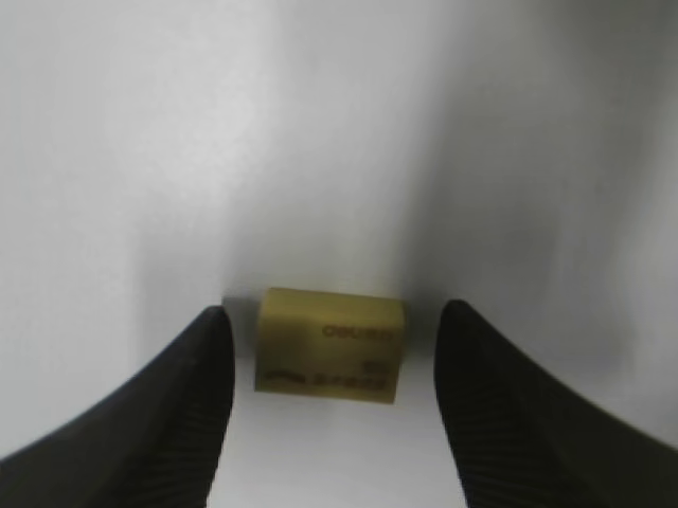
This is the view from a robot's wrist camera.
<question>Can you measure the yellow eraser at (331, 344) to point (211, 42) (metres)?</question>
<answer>0.064 metres.</answer>
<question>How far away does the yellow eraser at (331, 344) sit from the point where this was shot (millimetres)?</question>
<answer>109 millimetres.</answer>
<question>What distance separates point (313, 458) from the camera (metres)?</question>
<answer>0.132 metres.</answer>
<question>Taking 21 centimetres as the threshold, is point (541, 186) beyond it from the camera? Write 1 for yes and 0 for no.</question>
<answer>0</answer>
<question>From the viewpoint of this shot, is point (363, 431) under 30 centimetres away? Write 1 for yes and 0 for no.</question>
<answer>1</answer>
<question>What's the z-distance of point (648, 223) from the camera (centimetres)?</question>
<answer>10.8 centimetres.</answer>
